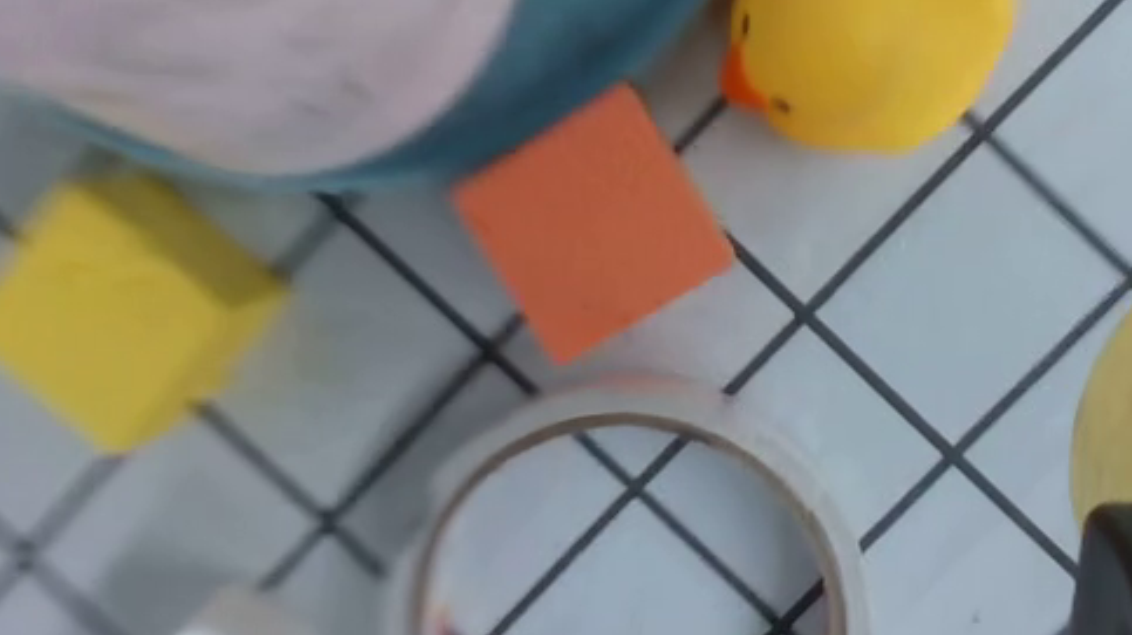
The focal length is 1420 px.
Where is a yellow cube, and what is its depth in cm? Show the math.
Pixel: (123, 310)
Opposite edges: (27, 231), (217, 386)
Span in pixels = sqrt((217 - 27)^2 + (386 - 231)^2) = 245 px
True span: about 4.4 cm
Distance from the camera = focal length * true span / span in pixels = 1420 * 4.4 / 245 = 25.5 cm
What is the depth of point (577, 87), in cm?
27.4
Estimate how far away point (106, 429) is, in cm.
26.2
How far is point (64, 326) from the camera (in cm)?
26.1
